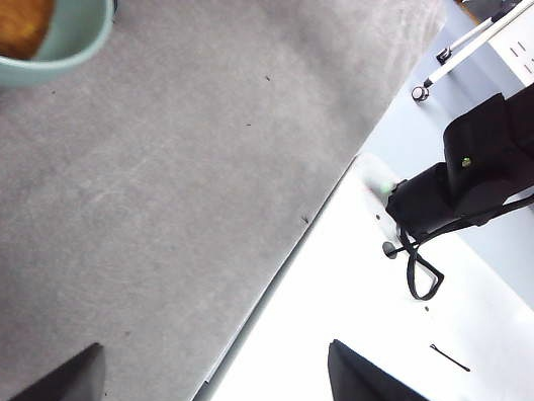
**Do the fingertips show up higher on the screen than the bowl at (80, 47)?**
No.

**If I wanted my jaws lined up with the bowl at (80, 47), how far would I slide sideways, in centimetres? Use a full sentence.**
The TCP must translate sideways to align with the bowl at (80, 47), by 8.7 centimetres to the left.

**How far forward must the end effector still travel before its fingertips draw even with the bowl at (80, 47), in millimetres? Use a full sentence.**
In the pointing direction, the distance still to close between the jaws and the bowl at (80, 47) is 208 millimetres.

